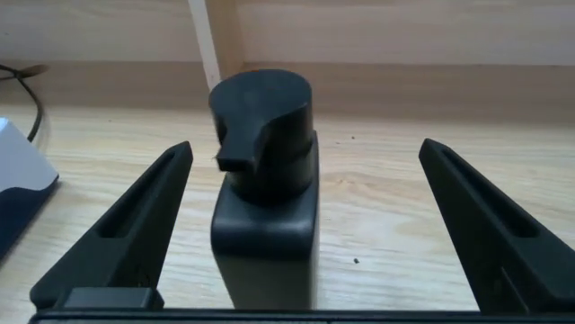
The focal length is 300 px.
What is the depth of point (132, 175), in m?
0.283
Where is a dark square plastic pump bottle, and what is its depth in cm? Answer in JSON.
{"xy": [265, 243], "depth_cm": 9.5}
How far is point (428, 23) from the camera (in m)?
0.341
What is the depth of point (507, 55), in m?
0.353
